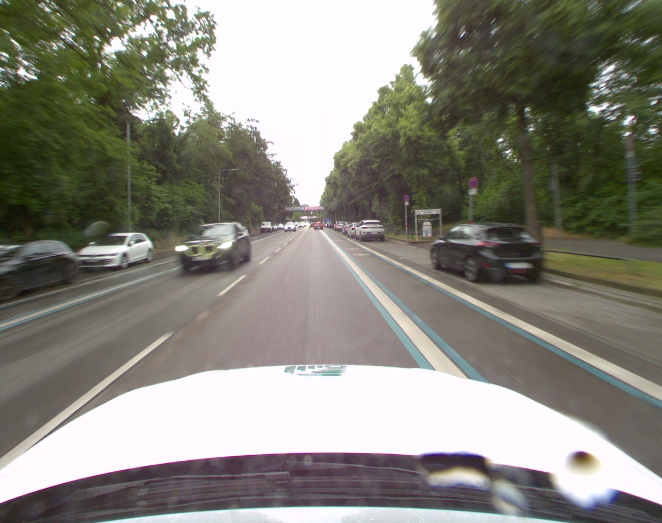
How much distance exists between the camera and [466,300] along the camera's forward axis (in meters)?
7.37

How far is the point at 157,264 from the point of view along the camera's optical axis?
16813 millimetres

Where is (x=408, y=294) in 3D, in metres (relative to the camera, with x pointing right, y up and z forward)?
(1.54, -0.65, 8.06)

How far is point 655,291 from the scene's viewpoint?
7204mm

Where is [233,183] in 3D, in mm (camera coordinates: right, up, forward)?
(-13613, 10686, 51481)

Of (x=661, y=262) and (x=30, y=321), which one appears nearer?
(x=30, y=321)

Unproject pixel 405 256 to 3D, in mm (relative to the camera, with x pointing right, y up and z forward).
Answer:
(3113, 276, 16640)

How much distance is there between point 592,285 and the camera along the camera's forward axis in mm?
8428

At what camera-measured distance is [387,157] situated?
995 inches

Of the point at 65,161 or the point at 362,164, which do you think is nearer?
the point at 65,161

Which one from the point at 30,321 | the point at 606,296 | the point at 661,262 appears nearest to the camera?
the point at 30,321

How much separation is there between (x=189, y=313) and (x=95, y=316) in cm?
186

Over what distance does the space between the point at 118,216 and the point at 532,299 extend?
21770mm

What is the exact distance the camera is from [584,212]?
20.7 meters

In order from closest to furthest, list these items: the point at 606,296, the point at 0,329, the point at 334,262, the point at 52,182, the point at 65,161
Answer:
the point at 0,329 → the point at 606,296 → the point at 334,262 → the point at 52,182 → the point at 65,161

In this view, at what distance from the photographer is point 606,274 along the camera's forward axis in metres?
8.54

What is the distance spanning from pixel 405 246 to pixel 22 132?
19058 mm

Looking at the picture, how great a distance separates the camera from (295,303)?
7279mm

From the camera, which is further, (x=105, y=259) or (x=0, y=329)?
(x=105, y=259)

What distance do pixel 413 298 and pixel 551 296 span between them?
266 cm

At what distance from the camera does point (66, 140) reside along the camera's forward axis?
15932 millimetres

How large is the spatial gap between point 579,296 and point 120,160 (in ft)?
70.6

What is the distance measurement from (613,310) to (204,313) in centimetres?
676
